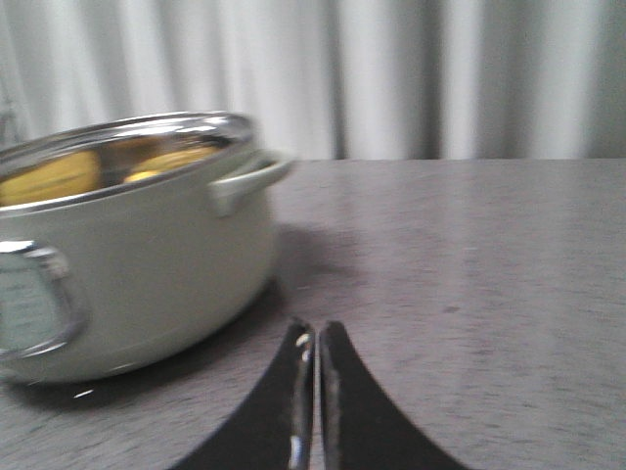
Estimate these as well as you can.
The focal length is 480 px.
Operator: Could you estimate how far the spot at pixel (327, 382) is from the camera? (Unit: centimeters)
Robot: Approximately 8.5 centimeters.
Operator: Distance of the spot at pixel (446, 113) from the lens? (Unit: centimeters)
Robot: Approximately 65.6 centimeters.
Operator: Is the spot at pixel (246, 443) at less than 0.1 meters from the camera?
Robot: Yes.
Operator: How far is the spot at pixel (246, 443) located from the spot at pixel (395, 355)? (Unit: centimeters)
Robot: Approximately 26.9 centimeters.
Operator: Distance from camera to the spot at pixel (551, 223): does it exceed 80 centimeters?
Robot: No.
